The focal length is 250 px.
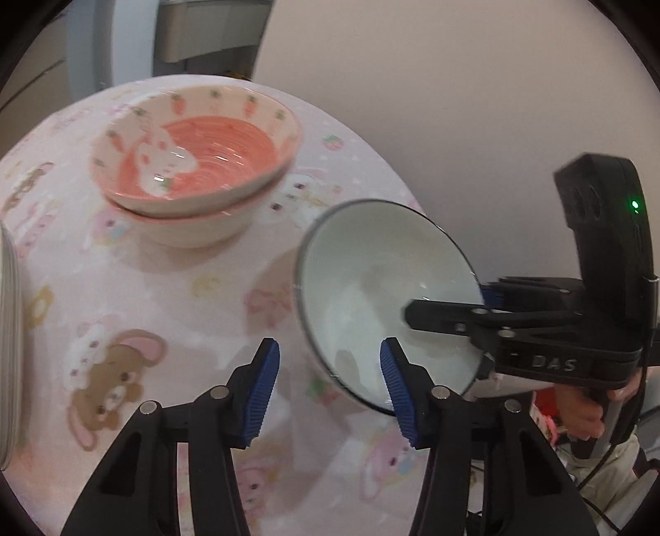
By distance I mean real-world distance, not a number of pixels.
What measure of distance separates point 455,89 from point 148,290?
43.0cm

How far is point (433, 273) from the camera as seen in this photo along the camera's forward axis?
0.151 metres

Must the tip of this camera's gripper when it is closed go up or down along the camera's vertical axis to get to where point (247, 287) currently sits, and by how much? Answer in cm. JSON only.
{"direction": "up", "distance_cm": 2.9}

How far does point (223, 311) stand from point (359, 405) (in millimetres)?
101

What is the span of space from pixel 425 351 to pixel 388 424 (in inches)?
2.23

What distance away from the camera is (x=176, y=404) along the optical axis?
10.8 centimetres

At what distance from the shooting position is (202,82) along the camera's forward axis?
243mm

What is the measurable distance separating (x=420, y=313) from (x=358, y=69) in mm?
399

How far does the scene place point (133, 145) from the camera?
11.1cm

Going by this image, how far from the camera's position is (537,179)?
0.896 feet

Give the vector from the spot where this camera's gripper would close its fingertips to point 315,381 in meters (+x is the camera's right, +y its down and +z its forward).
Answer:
(-0.008, 0.026, 0.012)

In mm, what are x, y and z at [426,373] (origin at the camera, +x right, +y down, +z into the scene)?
(36, 35, 85)

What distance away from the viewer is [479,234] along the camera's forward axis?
0.409m

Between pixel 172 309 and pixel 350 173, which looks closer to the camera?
pixel 172 309

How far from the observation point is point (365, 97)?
1.132 feet

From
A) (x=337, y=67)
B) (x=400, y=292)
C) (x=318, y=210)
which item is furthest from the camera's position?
(x=337, y=67)

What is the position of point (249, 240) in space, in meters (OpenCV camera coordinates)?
(-0.055, -0.025, 0.166)

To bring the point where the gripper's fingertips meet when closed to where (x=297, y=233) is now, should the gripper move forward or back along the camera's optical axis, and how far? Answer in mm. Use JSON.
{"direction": "forward", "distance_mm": 52}

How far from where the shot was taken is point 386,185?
24.6 centimetres

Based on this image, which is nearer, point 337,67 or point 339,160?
point 339,160

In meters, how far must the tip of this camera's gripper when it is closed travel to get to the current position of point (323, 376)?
0.028

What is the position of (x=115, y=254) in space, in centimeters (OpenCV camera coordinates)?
(-14.6, -1.6, 12.6)

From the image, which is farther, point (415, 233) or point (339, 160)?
point (339, 160)

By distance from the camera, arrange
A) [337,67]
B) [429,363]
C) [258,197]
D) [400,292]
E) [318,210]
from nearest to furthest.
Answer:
[258,197] < [429,363] < [400,292] < [318,210] < [337,67]

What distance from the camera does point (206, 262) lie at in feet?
0.488

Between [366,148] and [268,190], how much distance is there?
201mm

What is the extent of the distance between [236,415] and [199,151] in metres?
0.178
